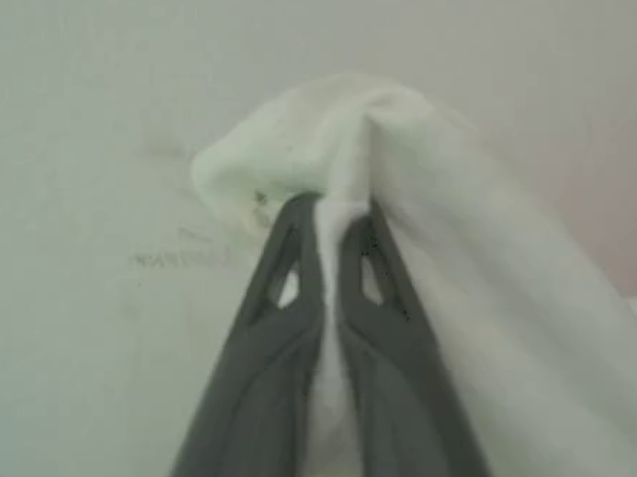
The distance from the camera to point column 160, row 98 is 18.0 centimeters.
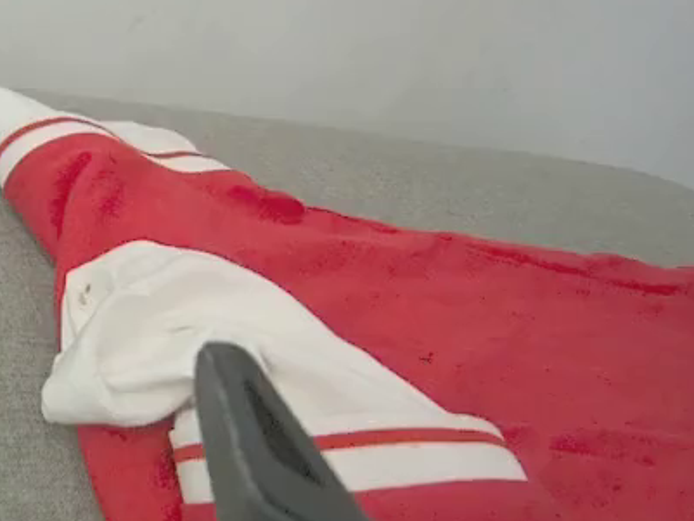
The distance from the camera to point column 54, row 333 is 25.7 centimeters.
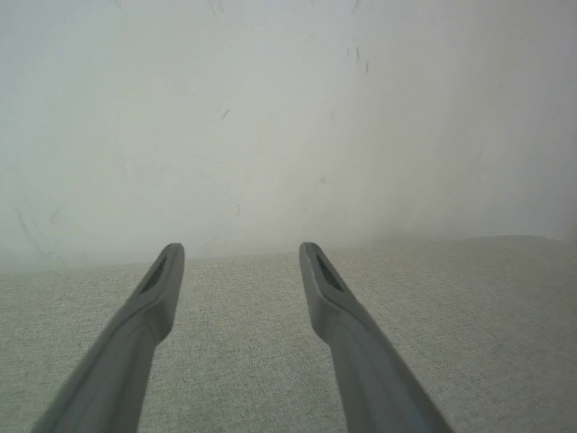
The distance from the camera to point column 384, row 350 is 6.8 centimeters.
